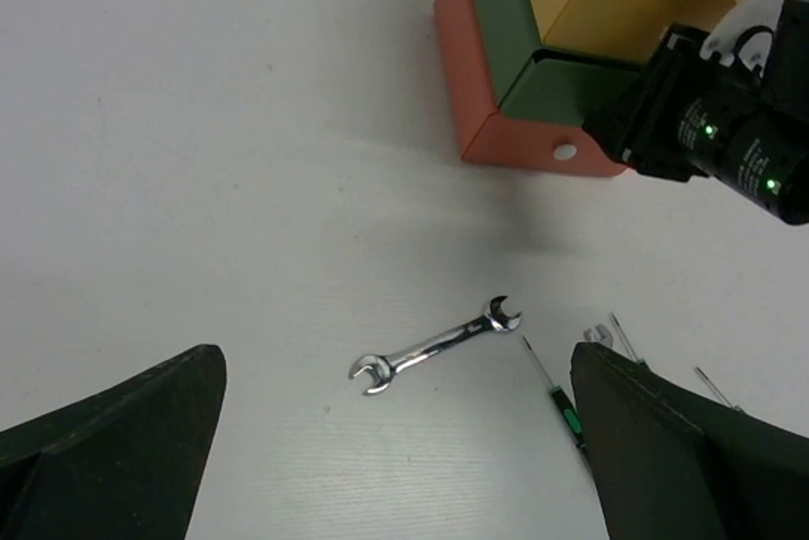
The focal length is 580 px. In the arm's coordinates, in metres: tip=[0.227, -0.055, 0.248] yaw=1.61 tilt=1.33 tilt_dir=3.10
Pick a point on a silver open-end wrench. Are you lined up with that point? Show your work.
Silver open-end wrench: at (382, 368)
Where the gripper would land if lowered straight down: (278, 476)
Offset right in the picture ≈ 0.067 m
Offset up in the picture ≈ 0.078 m
Picture right, in the arm's axes = (cos(yaw), sin(yaw)) = (cos(1.61), sin(1.61)) = (-0.039, 0.999)
Picture up, in the arm's axes = (-sin(yaw), cos(yaw)) = (-0.999, -0.039)
Move = offset right × picture right + offset up × picture up = 0.067 × (-0.039, 0.999) + 0.078 × (-0.999, -0.039) = (-0.081, 0.064) m
Target = tip + move = (0.227, -0.055) + (-0.081, 0.064) = (0.146, 0.009) m
Length of the move = √((-0.081)² + 0.064²) = 0.103 m
Lined up (within 0.02 m)? 0.103 ≥ 0.02, so no
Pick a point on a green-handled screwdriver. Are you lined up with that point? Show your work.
Green-handled screwdriver: at (558, 394)
Where the gripper would land if lowered straight down: (278, 476)
Offset right in the picture ≈ 0.214 m
Offset up in the picture ≈ 0.072 m
Picture right, in the arm's axes = (cos(yaw), sin(yaw)) = (cos(1.61), sin(1.61)) = (-0.039, 0.999)
Picture up, in the arm's axes = (-sin(yaw), cos(yaw)) = (-0.999, -0.039)
Move = offset right × picture right + offset up × picture up = 0.214 × (-0.039, 0.999) + 0.072 × (-0.999, -0.039) = (-0.080, 0.211) m
Target = tip + move = (0.227, -0.055) + (-0.080, 0.211) = (0.147, 0.156) m
Length of the move = √((-0.080)² + 0.211²) = 0.226 m
Lined up (within 0.02 m)? 0.226 ≥ 0.02, so no
